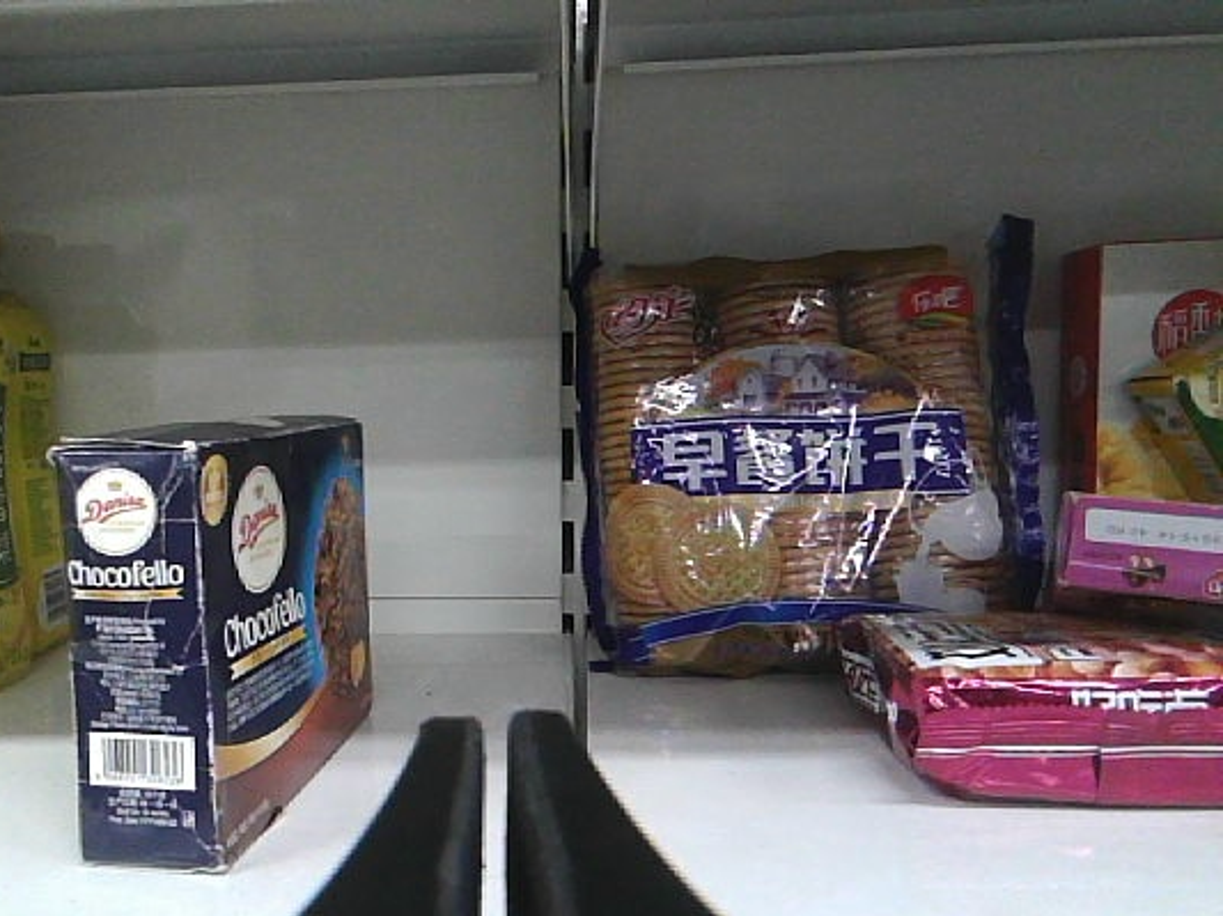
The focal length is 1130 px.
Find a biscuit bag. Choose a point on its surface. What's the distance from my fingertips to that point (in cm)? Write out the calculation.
Where the fingertips would meet: at (488, 803), depth ≈ 12.0 cm
Biscuit bag: at (792, 469), depth ≈ 48.3 cm
Ahead = object depth - fingertip depth = 48.3 - 12.0 = 36.3 cm
Right of the fingertips ≈ 13.0 cm
Down from the fingertips ≈ -5.1 cm
Total distance = √(ahead² + right² + down²) = √(36.3² + 13.0² + (-5.1)²) = 38.9 cm
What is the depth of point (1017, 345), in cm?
51.2
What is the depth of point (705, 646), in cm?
48.6
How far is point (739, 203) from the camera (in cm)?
55.1
